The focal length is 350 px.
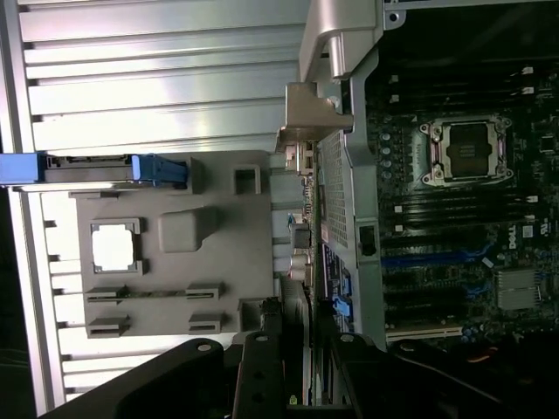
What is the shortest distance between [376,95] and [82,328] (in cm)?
42.7

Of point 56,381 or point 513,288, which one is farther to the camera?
point 56,381

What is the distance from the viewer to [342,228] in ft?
0.875

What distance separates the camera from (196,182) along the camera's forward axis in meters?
0.367

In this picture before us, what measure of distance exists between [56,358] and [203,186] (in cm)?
27.2

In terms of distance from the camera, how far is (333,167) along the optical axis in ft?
0.947

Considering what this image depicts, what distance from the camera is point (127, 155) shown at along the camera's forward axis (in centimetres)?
23.7

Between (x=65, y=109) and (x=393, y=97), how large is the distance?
1.186 ft

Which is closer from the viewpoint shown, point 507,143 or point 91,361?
point 507,143

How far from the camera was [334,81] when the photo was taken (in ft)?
0.794

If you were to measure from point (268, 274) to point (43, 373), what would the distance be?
29.6 cm

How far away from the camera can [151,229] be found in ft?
1.275

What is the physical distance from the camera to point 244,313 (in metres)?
0.380

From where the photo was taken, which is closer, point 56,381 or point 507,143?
point 507,143

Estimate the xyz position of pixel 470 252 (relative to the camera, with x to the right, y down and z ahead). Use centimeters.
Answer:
(21.4, 4.3, 38.1)

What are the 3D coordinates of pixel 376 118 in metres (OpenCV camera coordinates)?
(0.105, -0.103, 0.370)

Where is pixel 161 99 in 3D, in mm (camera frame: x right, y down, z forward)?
(-132, -130, 386)

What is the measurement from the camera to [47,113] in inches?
15.26

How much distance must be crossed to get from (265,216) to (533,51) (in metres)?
0.322

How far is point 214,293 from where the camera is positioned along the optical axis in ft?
1.215

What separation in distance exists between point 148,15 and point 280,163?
22.1 cm
